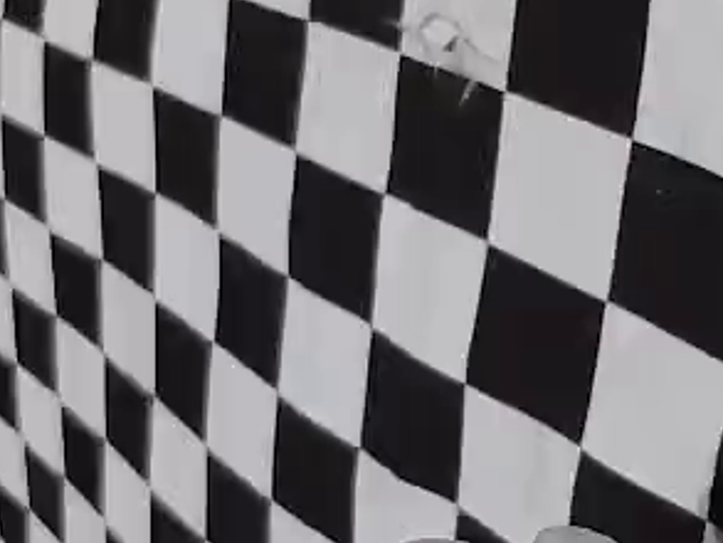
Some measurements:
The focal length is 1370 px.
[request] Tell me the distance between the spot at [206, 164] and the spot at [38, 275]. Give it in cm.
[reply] About 7.6 cm.
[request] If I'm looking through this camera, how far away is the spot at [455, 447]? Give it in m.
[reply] About 0.186 m.
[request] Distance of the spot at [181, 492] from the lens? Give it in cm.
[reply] About 24.9 cm.
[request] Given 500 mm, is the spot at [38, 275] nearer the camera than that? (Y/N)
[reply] Y.
